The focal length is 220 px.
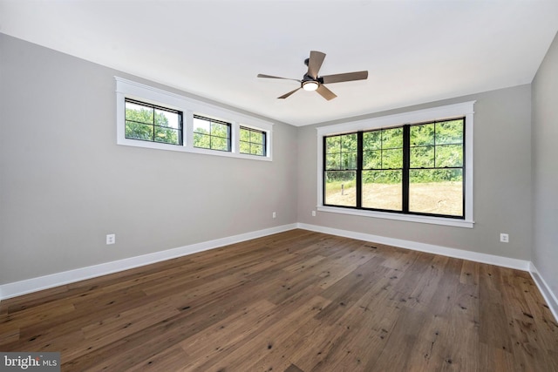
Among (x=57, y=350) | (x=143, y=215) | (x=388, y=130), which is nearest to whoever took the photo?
(x=57, y=350)

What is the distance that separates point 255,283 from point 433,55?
3.32m

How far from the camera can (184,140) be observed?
3.60m

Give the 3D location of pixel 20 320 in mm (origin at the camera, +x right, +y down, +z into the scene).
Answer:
(-2244, 1166, 1919)

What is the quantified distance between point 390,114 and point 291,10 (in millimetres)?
3205

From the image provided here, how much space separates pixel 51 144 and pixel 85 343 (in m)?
2.15

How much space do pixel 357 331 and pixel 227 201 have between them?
3.03 metres

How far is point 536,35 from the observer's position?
2.11 m

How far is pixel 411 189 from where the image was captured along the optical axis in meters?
4.14

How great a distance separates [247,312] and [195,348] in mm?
551

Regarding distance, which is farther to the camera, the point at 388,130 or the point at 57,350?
the point at 388,130

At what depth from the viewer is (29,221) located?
2.37 metres

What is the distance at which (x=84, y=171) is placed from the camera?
2686mm

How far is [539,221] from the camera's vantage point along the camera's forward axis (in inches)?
106

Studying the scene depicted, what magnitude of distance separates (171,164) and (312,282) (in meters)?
2.69

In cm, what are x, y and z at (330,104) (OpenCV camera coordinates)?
(95, -149, 405)

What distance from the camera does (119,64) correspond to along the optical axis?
279 cm

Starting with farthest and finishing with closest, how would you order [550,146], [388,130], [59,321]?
[388,130] → [550,146] → [59,321]

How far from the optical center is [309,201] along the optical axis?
554cm

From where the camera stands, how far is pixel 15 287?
2.31 metres

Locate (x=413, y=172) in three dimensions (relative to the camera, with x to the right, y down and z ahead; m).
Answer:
(2.49, -0.24, 4.09)

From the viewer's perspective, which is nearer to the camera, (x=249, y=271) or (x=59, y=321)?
(x=59, y=321)

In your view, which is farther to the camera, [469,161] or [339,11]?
[469,161]
